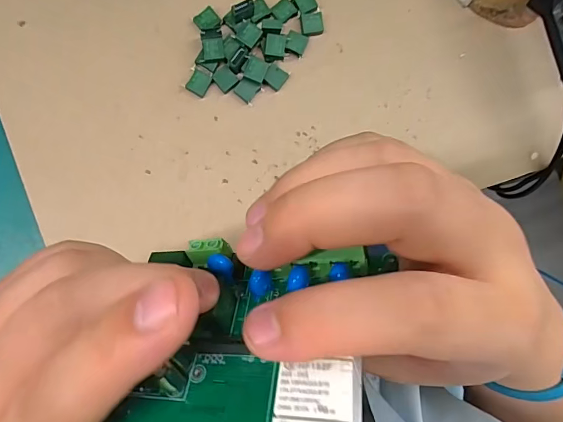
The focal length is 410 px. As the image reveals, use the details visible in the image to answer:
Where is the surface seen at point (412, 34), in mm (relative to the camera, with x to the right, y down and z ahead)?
(106, -144, 346)

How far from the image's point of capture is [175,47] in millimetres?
324

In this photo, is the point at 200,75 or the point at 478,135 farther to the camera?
the point at 478,135

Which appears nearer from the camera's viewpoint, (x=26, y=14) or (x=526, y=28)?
(x=26, y=14)

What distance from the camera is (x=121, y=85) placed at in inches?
12.50

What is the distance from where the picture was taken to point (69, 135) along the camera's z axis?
0.309 metres

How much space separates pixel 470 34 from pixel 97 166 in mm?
319

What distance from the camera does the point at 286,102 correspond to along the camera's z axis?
1.087 feet

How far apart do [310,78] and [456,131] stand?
0.128 metres

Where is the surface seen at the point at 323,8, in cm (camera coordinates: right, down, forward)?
(3.3, -16.3, 33.5)

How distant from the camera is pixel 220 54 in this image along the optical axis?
317 mm

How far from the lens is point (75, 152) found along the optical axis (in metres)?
0.309

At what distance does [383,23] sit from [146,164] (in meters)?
0.223

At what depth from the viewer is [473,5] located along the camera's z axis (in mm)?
350

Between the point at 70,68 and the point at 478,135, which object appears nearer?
the point at 70,68

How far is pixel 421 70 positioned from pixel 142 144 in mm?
233

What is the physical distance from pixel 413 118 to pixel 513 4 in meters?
0.123

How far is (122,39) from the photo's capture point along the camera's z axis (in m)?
0.321

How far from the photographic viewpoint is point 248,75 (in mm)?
318

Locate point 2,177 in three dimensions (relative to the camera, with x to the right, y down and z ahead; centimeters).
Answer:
(-23.6, -2.9, 33.2)

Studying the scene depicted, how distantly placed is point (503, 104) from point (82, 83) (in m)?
0.341
